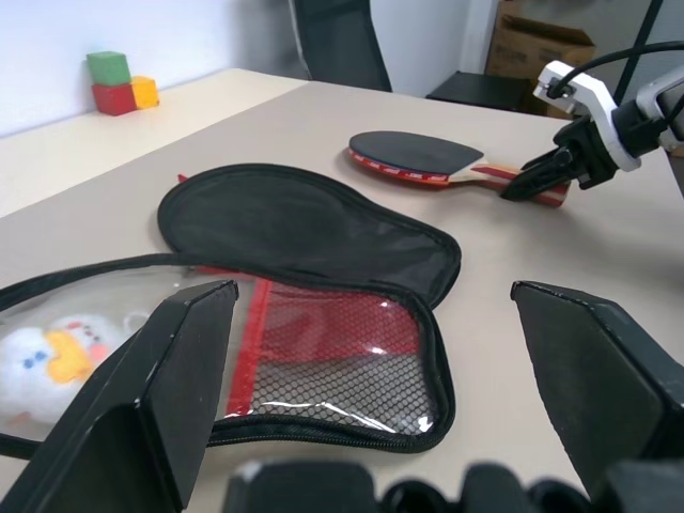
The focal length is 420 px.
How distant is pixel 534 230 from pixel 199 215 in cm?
30.3

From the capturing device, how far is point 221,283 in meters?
0.10

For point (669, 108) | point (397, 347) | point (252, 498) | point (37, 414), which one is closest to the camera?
point (252, 498)

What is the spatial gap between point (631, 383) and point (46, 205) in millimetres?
457

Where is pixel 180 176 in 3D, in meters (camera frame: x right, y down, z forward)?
(-0.166, -0.083, 0.426)

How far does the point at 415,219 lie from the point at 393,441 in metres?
0.23

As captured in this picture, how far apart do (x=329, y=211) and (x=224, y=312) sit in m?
0.30

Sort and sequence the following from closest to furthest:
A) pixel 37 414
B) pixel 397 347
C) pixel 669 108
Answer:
pixel 37 414 < pixel 397 347 < pixel 669 108

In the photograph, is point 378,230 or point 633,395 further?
point 378,230

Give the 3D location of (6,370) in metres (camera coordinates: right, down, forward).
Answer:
(-0.158, 0.053, 0.194)

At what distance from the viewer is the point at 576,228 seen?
0.39 m

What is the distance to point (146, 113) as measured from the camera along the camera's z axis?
2.009 ft

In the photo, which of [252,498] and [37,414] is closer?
[252,498]

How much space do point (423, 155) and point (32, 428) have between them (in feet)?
1.38

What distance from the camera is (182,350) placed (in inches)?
2.72

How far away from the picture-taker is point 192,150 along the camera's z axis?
0.50 metres

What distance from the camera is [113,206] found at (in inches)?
15.10

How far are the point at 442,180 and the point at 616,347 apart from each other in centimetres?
38.9

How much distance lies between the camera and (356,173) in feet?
1.52

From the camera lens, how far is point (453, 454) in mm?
207

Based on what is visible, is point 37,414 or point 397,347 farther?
point 397,347

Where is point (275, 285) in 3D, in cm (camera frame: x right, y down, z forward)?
(-4.5, 1.9, 28.2)

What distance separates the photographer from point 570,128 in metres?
0.37
